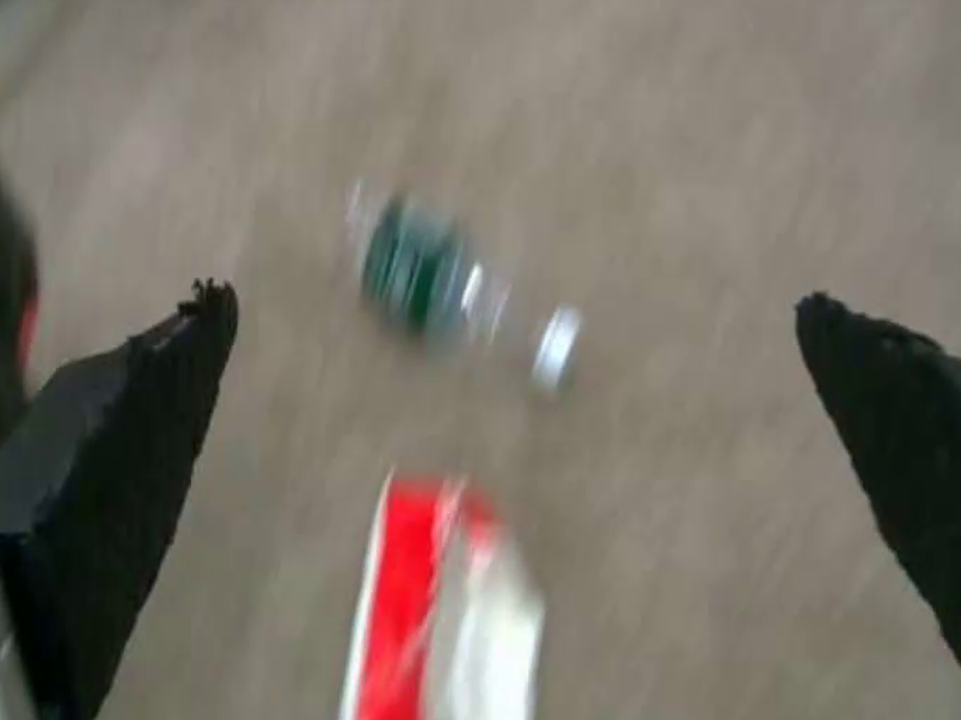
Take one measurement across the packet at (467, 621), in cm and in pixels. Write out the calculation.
True size ≈ 10.1 cm
Endpoints: (357, 612), (543, 628)
Apparent size = √((543 - 357)² + (628 - 612)²) = 187 px
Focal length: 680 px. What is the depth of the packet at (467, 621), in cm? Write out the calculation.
Distance from the camera = focal length × true size / apparent size = 680 × 10.1 / 187 = 36.7 cm
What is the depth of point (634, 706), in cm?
34.6
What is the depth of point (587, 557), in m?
0.387
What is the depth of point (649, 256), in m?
0.495
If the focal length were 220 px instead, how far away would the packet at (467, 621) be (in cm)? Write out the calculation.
Distance from the camera = focal length × true size / apparent size = 220 × 10.1 / 187 = 11.9 cm
